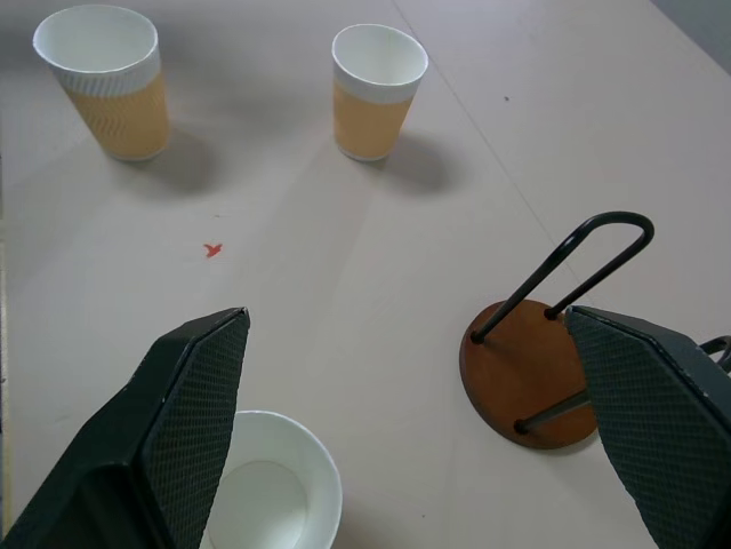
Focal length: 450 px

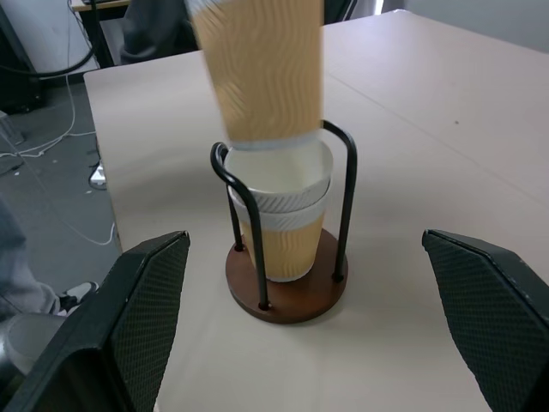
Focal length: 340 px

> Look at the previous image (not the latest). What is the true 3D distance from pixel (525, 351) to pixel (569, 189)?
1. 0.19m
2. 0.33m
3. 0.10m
1
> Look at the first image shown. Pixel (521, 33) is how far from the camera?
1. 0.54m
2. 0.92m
1
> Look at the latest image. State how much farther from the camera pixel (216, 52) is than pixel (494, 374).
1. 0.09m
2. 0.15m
1
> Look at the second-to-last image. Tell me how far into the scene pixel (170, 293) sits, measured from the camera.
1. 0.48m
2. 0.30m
2
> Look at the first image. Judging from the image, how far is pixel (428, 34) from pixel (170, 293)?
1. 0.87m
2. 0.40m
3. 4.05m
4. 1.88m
2
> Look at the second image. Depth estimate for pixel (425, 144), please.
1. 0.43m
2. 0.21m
1
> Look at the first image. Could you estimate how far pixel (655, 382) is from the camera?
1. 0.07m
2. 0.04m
1
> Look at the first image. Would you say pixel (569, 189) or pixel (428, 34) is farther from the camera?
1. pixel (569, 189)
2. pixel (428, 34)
2
